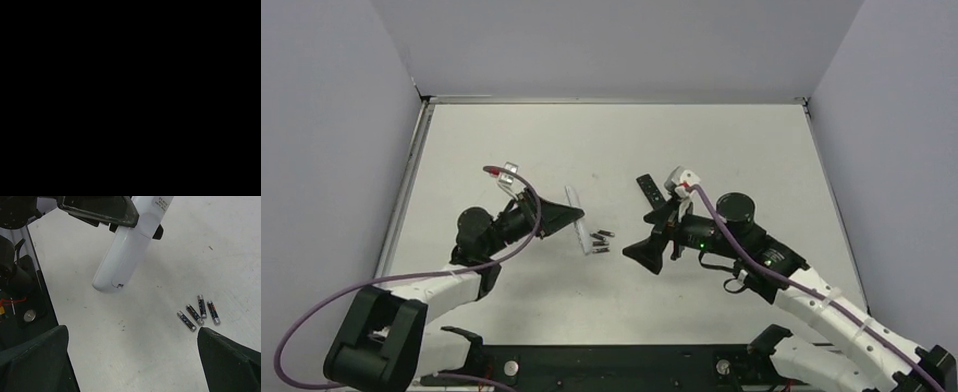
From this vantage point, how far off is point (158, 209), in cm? 21.5
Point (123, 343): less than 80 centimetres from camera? Yes
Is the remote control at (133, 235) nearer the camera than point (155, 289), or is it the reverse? remote control at (133, 235)
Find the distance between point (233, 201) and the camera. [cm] 46.9
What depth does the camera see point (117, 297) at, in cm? 43.6
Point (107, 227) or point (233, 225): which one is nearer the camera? point (233, 225)
